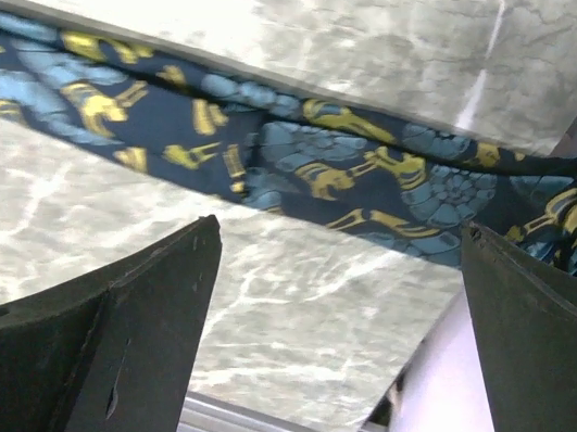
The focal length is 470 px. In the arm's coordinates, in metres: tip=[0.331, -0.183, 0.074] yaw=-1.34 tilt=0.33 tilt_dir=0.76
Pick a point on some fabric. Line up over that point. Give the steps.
Fabric: pixel (341, 166)
Spot straight below the gripper: (363, 145)
Gap right in the image ≈ -0.010 m
Gap up in the image ≈ -0.011 m
Image right, in the arm's axes = (cos(yaw), sin(yaw)) = (cos(-1.34), sin(-1.34)) = (0.229, -0.973)
Image up, in the arm's axes = (-sin(yaw), cos(yaw)) = (0.973, 0.229)
Move = gap right × image right + gap up × image up = -0.010 × (0.229, -0.973) + (-0.011) × (0.973, 0.229) = (-0.013, 0.007) m
New position = tip + move = (0.331, -0.183) + (-0.013, 0.007) = (0.318, -0.176) m
Distance to move = √((-0.013)² + 0.007²) = 0.015 m
Already lined up (within 0.02 m)? 0.015 < 0.02, so yes
